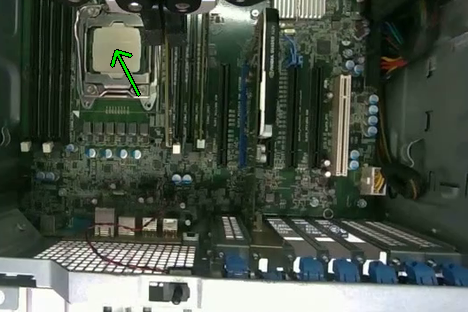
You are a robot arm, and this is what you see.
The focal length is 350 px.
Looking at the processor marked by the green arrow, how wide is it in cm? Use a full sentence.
The true width of the processor marked by the green arrow is 4.4 cm.
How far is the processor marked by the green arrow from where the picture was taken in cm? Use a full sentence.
The distance from the camera to the processor marked by the green arrow is 31.1 cm.
